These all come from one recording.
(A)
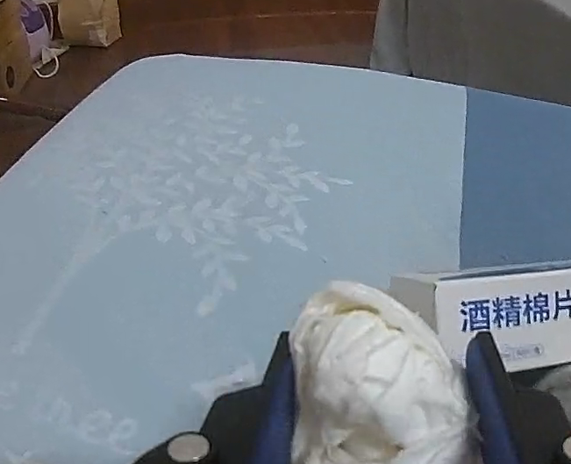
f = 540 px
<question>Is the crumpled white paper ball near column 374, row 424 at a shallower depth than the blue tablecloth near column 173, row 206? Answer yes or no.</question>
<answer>Yes.</answer>
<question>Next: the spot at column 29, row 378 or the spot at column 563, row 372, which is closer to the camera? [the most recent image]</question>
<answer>spot at column 563, row 372</answer>
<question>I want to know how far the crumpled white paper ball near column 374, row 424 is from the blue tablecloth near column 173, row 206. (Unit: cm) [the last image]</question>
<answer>20</answer>
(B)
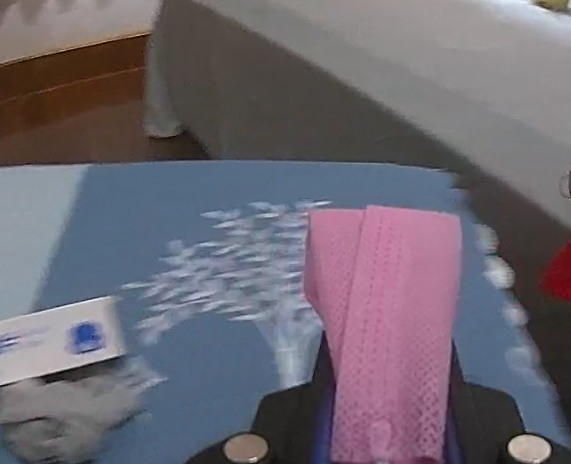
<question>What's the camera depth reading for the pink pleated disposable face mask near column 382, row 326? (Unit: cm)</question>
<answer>10</answer>
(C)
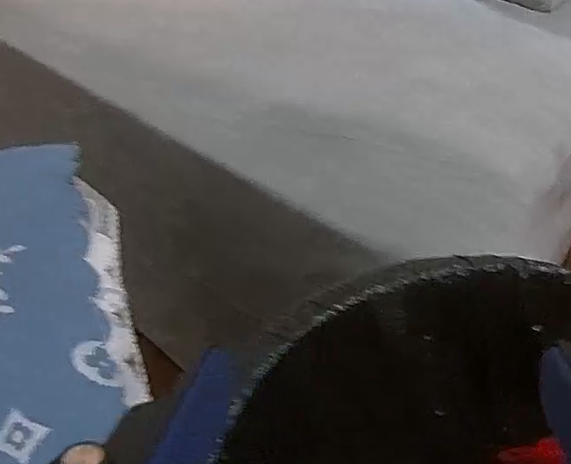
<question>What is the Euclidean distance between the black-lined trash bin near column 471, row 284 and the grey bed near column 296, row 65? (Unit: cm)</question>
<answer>47</answer>
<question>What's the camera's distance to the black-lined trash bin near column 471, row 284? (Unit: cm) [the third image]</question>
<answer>29</answer>
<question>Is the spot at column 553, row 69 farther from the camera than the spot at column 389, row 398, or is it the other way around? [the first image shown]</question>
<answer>spot at column 553, row 69</answer>
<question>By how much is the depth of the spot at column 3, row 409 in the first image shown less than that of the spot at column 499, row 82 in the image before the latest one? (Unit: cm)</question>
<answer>62</answer>
